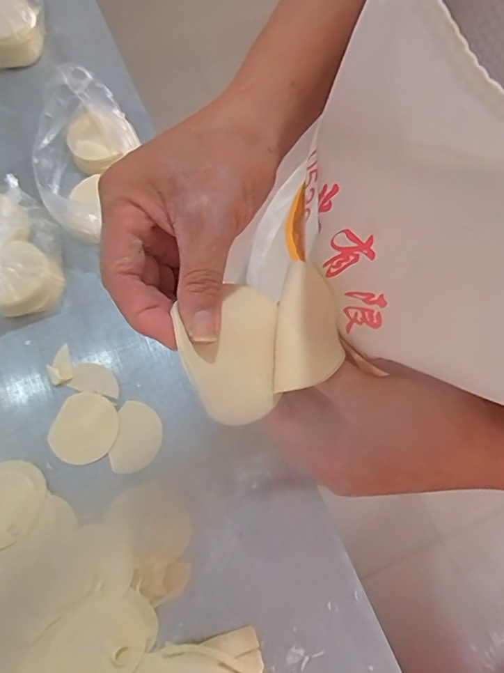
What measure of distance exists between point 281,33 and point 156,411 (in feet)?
1.433

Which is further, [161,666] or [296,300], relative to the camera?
[161,666]

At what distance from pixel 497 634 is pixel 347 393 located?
4.686 ft

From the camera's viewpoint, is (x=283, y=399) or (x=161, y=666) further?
(x=161, y=666)

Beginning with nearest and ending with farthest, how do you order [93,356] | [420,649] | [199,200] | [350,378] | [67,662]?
1. [199,200]
2. [350,378]
3. [67,662]
4. [93,356]
5. [420,649]

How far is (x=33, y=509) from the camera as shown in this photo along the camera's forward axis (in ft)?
1.766

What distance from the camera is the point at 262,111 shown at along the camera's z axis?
25.6cm

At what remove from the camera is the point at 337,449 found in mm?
270

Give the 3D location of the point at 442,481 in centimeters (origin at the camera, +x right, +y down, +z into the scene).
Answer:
(10.5, 7.9, 25.9)

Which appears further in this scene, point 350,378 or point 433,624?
point 433,624

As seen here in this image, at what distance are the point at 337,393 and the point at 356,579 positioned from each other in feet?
1.215

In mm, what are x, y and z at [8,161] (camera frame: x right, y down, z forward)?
(-368, -265, 711)

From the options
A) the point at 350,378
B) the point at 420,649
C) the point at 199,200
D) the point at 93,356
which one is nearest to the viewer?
the point at 199,200

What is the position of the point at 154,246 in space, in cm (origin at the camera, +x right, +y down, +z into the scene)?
(-5.8, -5.4, 28.0)

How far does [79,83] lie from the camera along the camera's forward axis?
2.038ft

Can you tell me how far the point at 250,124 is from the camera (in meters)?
0.252

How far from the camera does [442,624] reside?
1295 mm

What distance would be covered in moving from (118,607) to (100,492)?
12.2 centimetres

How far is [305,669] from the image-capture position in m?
0.513

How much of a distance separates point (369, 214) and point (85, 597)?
1.635ft

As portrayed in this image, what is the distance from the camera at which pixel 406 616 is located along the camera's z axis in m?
1.290

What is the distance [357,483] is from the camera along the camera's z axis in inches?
10.56

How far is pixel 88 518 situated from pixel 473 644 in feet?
4.139
